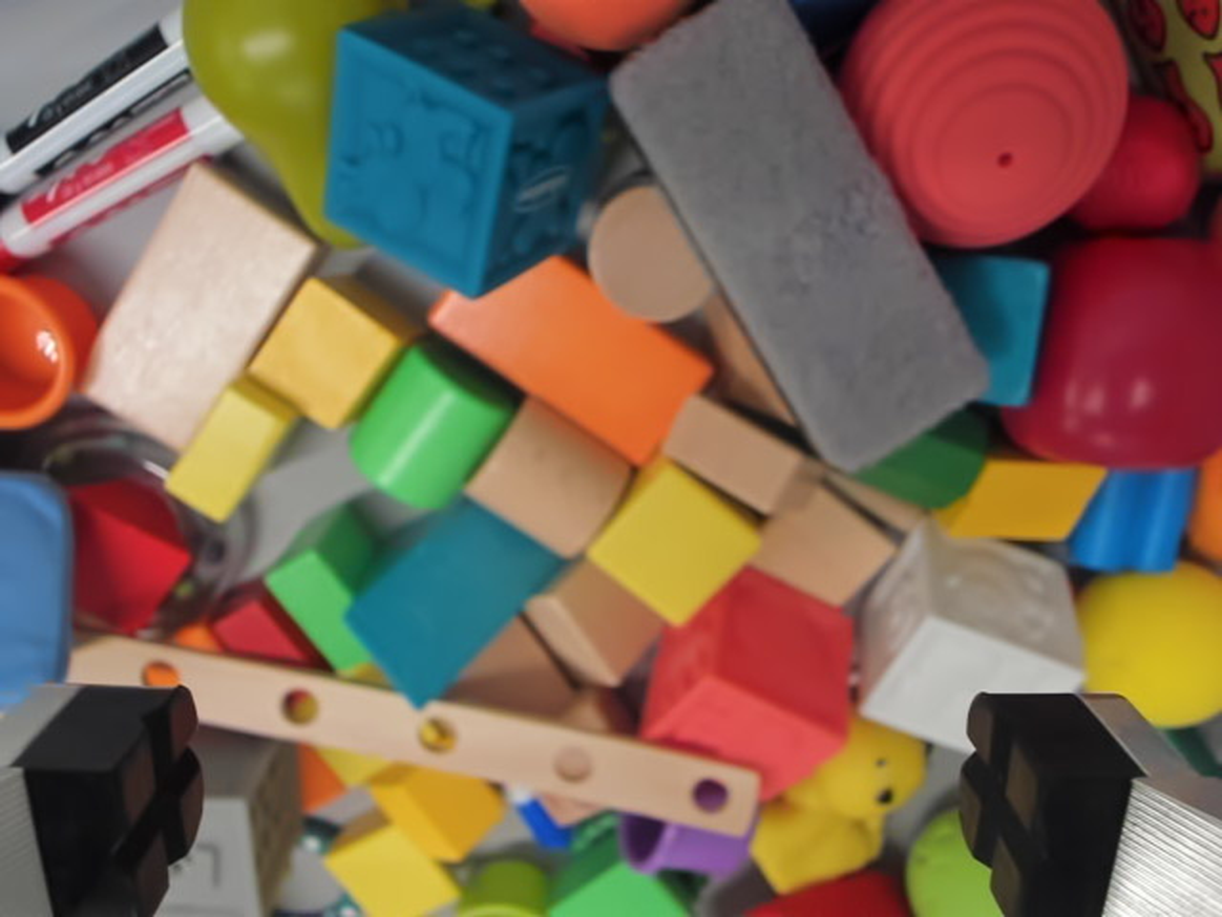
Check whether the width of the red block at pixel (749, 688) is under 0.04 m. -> No.
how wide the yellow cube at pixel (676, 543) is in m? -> 0.045 m.
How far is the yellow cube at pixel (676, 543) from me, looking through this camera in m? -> 0.332 m.
